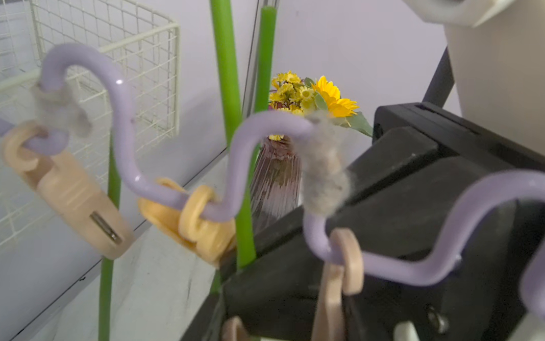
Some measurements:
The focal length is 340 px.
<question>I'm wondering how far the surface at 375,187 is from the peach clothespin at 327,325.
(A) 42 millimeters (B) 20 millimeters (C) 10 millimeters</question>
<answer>A</answer>
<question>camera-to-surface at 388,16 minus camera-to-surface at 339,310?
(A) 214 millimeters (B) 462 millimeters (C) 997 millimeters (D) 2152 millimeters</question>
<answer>B</answer>
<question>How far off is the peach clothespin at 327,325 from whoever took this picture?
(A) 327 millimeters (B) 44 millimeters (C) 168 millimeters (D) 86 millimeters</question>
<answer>D</answer>
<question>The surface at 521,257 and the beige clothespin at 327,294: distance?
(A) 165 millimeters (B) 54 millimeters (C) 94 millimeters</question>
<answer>B</answer>
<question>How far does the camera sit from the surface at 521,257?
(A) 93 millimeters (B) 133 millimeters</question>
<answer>A</answer>
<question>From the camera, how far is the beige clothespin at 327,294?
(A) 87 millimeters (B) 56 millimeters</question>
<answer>A</answer>
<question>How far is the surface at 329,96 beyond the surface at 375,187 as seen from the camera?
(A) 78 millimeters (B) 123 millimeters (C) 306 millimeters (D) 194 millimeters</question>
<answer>C</answer>
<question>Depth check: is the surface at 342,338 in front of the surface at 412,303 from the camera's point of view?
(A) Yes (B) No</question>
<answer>A</answer>
